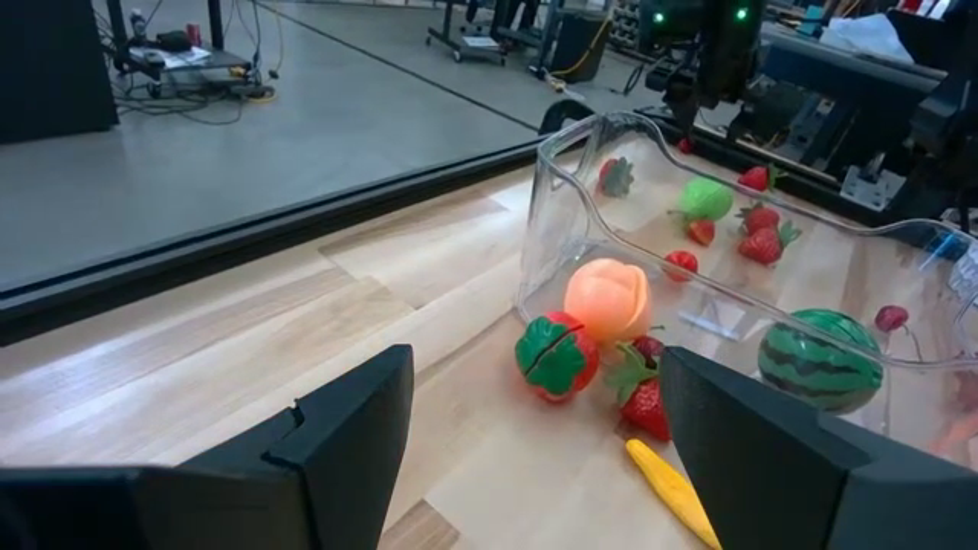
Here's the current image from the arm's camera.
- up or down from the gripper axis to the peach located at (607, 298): down
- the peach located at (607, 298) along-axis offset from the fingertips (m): 0.162
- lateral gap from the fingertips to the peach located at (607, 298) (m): right: 0.053
